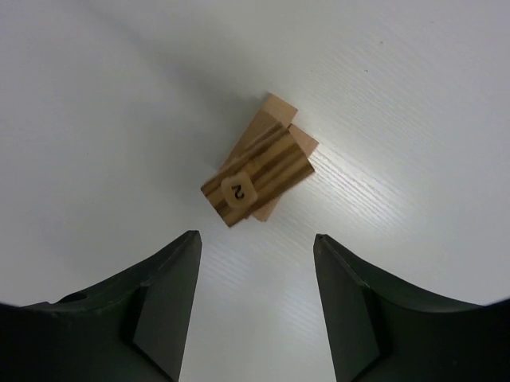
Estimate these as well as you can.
Input: Where is the block near (275, 163) left-right relative to the gripper fingers, and how far?
Output: 1.1 cm to the right.
Input: If the hand keeps moving straight where it points, how far until the fingertips are level with the block near (275, 163)?
Output: ~4.3 cm.
